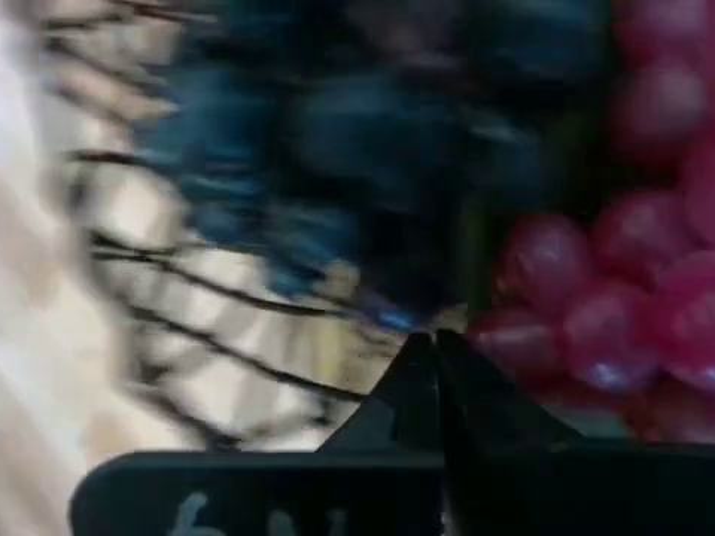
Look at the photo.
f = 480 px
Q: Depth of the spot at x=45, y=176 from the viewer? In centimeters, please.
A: ~29.8 cm.
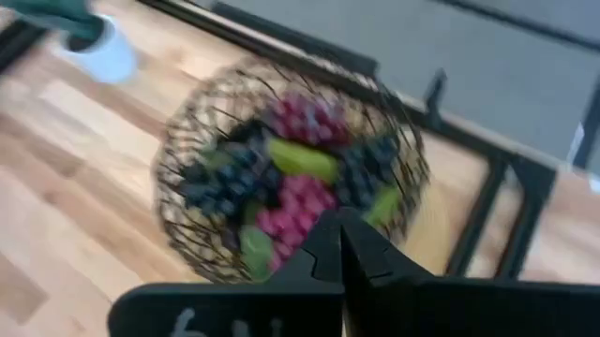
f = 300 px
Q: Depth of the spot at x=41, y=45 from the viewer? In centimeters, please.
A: ~59.6 cm.
